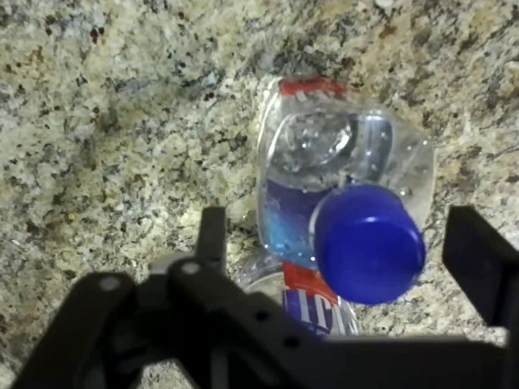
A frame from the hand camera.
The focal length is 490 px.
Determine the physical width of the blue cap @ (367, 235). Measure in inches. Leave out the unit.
1.2
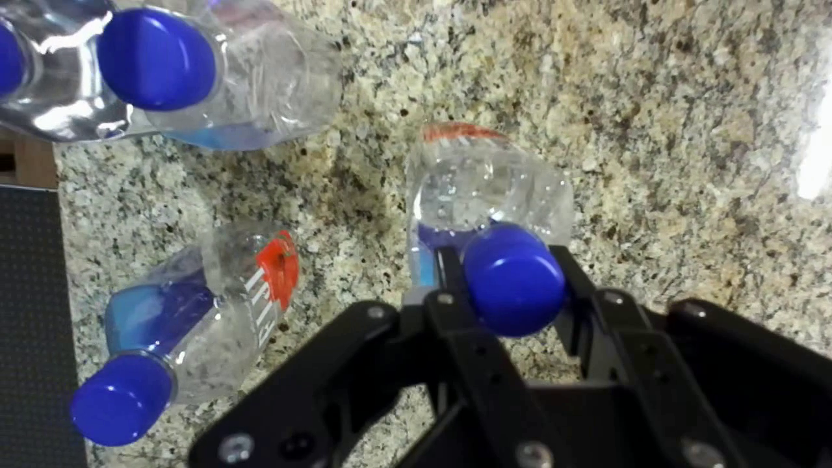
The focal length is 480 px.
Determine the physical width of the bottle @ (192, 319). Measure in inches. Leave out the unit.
2.7
